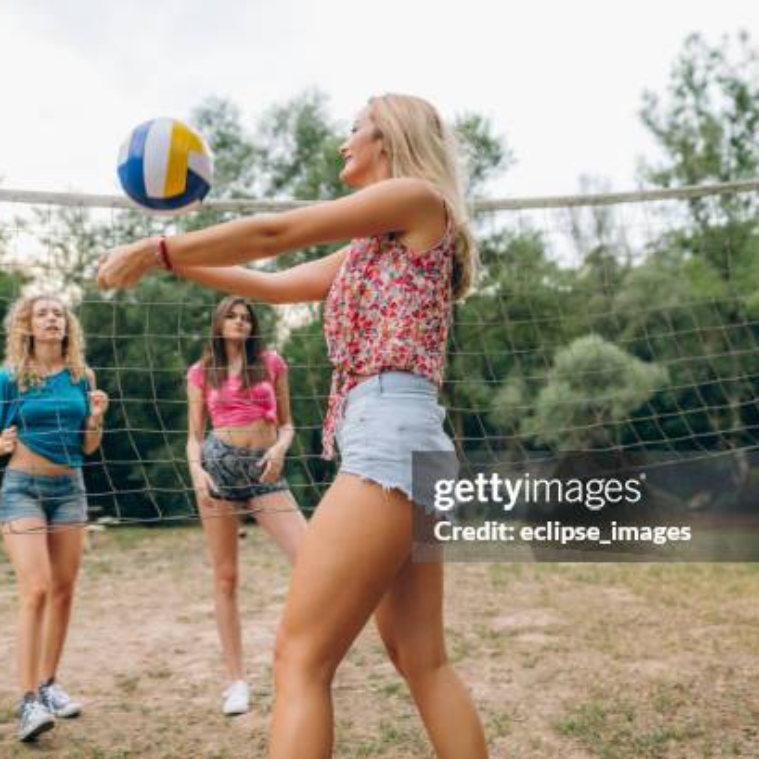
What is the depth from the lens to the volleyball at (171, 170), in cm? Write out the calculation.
Edges: (116, 164), (214, 164)
Real span across the view ≈ 26.4 cm
Apparent span = 214 - 116 = 98 px
Focal length ≈ 860 px
Depth = focal length · real span / apparent span = 860 · 26.4 / 98 = 231.7 cm
